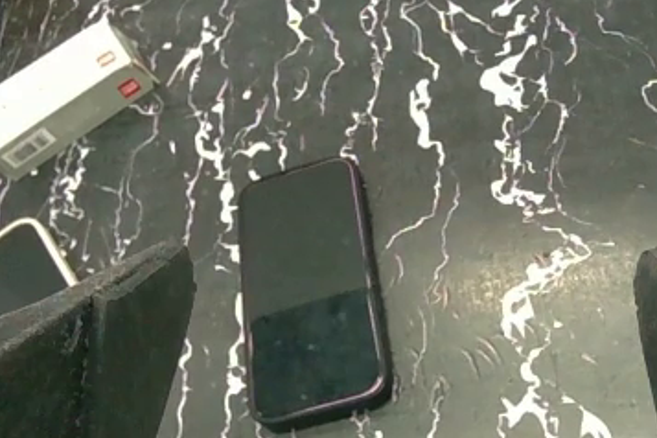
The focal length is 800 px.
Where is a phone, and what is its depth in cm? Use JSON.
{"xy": [315, 341], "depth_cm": 41.9}
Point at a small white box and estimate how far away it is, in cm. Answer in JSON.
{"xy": [34, 115], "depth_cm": 51.8}
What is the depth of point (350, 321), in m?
0.422
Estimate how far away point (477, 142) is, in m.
0.473
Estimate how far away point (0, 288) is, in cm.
47.4
